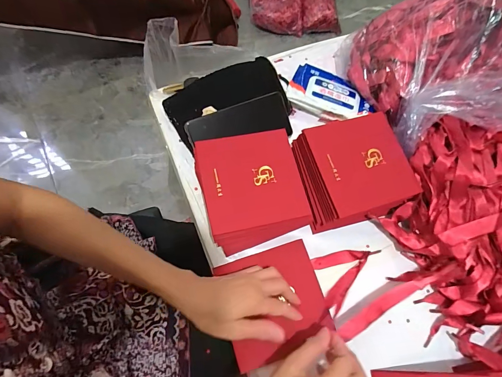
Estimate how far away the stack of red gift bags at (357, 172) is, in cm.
45.8
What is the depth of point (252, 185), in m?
0.412
